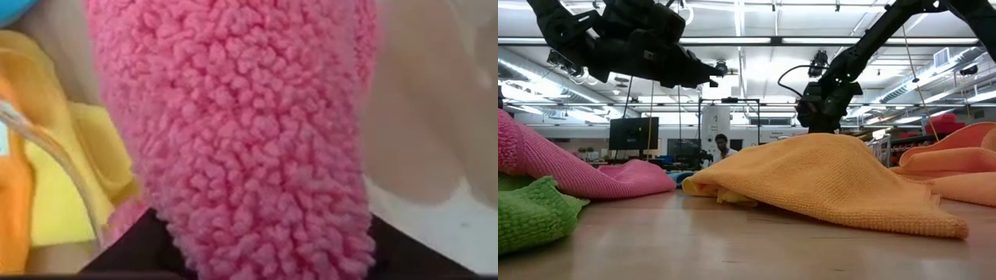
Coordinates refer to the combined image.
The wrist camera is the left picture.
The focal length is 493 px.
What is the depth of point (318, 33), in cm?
7.3
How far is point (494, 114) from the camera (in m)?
0.15
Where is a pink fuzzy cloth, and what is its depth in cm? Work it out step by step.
Position in the image: (231, 56)
Edge pixels: (117, 124), (364, 96)
Apparent size = sqrt((364 - 117)^2 + (124 - 96)^2) = 249 px
Real size ≈ 3.8 cm
Depth = focal length * real size / apparent size = 493 * 3.8 / 249 = 7.5 cm
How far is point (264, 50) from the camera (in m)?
0.07
